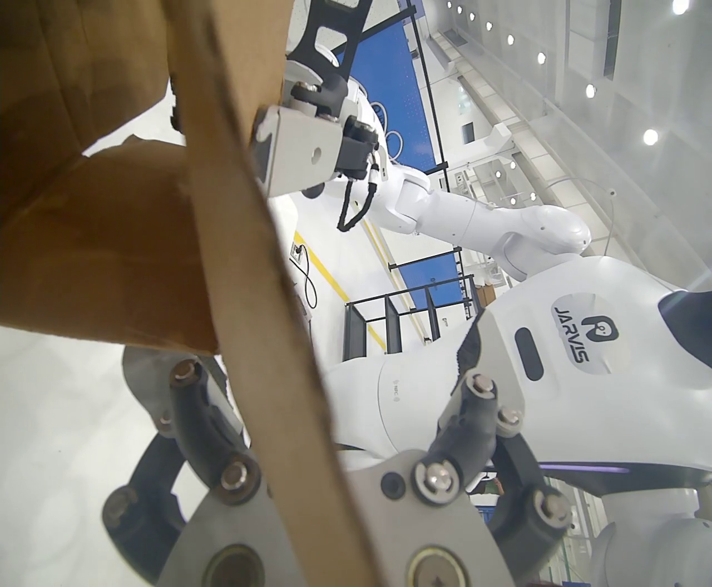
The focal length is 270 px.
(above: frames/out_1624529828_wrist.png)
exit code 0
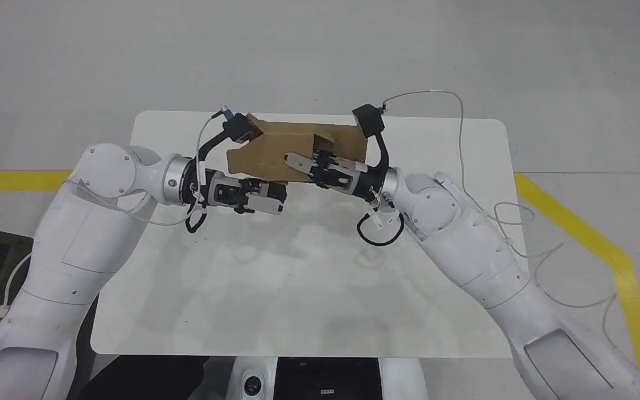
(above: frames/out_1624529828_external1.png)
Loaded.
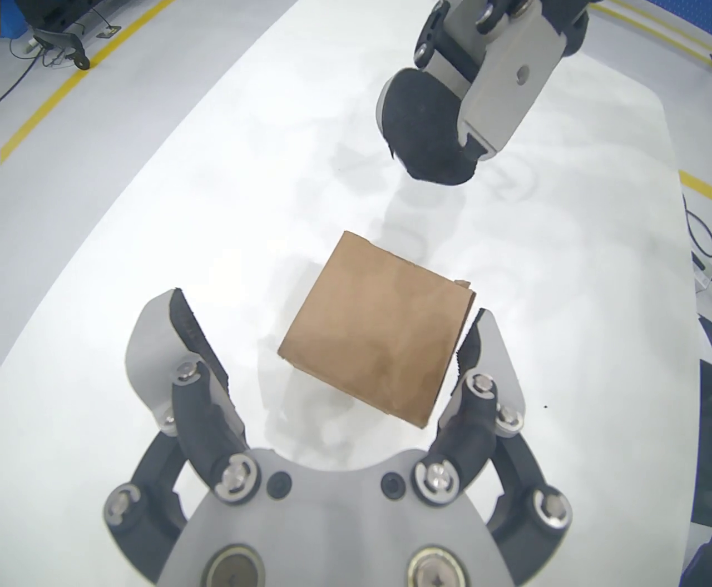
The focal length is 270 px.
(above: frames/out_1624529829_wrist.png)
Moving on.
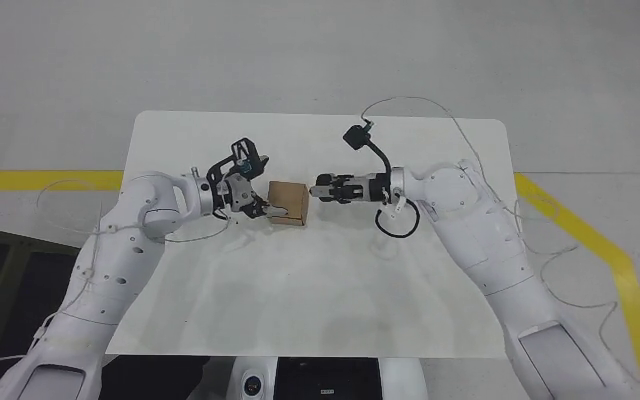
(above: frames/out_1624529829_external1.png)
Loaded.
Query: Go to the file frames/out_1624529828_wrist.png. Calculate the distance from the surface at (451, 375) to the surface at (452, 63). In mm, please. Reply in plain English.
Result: Measured point to point, the surface at (451, 375) and the surface at (452, 63) are 6511mm apart.
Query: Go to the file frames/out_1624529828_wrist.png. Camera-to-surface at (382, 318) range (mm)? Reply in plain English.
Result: Seen from the camera, the surface at (382, 318) lies at a depth of 2772mm.
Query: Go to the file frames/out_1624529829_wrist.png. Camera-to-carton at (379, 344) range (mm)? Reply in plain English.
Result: The carton at (379, 344) is at a depth of 143mm.
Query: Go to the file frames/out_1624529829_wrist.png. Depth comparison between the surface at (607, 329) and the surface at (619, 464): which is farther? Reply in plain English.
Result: Between the surface at (619, 464) and the surface at (607, 329), the one that lies farther from the camera is the surface at (607, 329).
